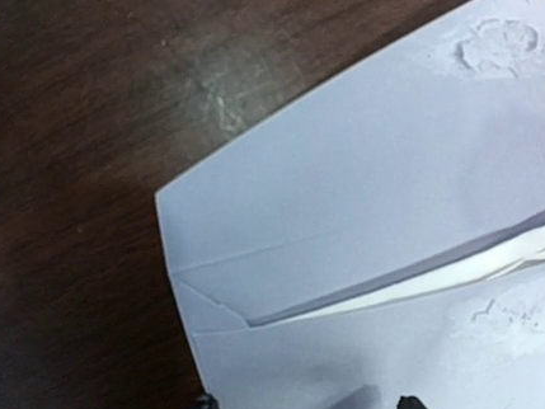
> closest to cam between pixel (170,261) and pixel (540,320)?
Pixel (170,261).
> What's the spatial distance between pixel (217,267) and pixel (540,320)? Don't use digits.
Four inches.
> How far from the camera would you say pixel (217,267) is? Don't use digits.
Four inches.
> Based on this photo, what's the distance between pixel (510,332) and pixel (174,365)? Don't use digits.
Four inches.
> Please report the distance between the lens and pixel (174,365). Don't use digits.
Four inches.
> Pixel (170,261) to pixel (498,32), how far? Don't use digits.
Five inches.
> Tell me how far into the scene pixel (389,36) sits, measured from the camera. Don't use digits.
Four inches.
